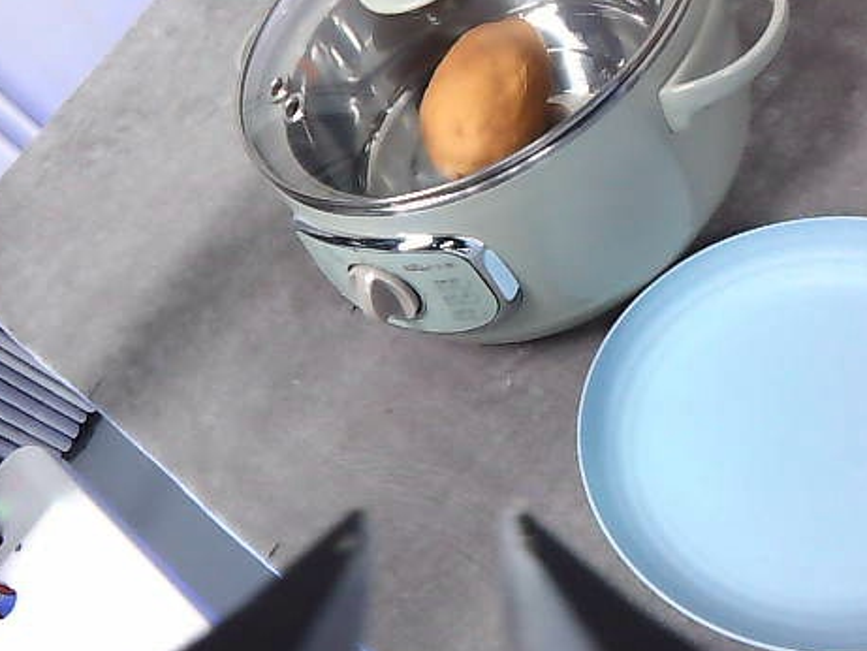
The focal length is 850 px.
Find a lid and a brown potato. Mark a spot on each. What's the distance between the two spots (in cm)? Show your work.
Lid: at (337, 70), depth ≈ 49.3 cm
Brown potato: at (484, 111), depth ≈ 42.4 cm
Difference in the image plane ≈ 9.3 cm
Depth difference = 49.3 - 42.4 = 6.9 cm
Distance = sqrt(difference in the image plane^2 + depth difference^2) = sqrt(9.3^2 + 6.9^2) = 11.6 cm
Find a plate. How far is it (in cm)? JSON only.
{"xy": [802, 418], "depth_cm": 37.6}
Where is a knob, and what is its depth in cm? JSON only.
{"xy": [382, 296], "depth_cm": 40.3}
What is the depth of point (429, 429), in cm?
46.7
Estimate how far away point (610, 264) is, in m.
0.40
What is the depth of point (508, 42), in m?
0.43
